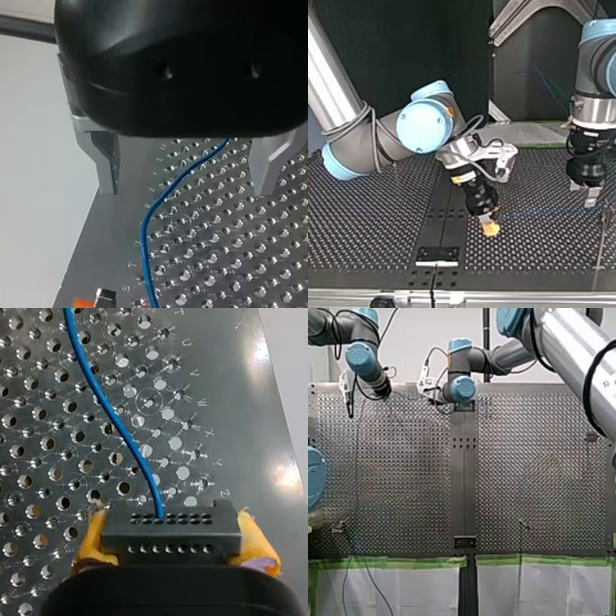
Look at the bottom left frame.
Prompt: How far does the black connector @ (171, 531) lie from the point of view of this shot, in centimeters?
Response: ~11.1 cm.

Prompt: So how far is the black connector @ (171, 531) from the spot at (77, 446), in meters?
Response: ~0.153 m.

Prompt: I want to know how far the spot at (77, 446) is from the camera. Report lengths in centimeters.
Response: ~25.1 cm.

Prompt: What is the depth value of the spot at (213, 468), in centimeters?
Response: ~24.7 cm.

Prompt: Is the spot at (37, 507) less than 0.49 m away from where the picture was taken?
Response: Yes.

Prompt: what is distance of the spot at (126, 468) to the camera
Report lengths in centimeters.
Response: ~24.9 cm.

